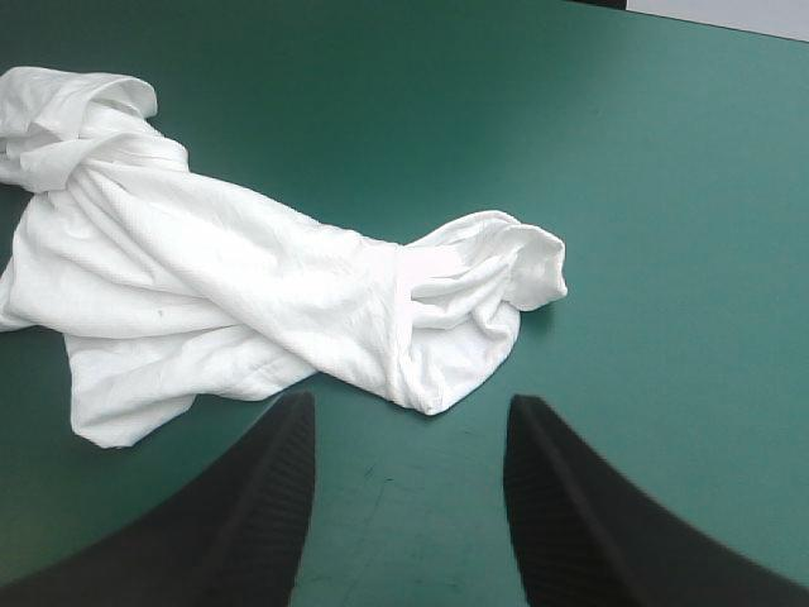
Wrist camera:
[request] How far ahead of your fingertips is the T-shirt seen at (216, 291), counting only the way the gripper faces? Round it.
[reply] 32 cm
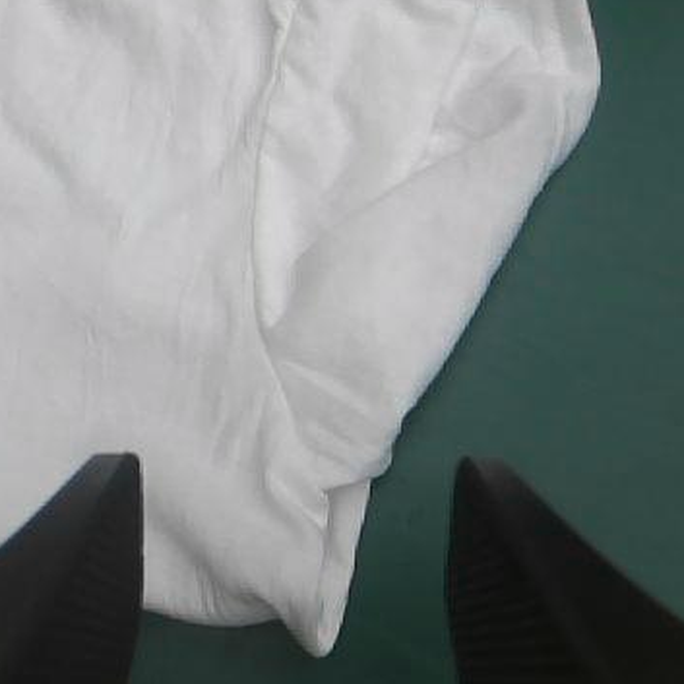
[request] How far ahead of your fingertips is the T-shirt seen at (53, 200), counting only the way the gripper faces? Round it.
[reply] 20 cm
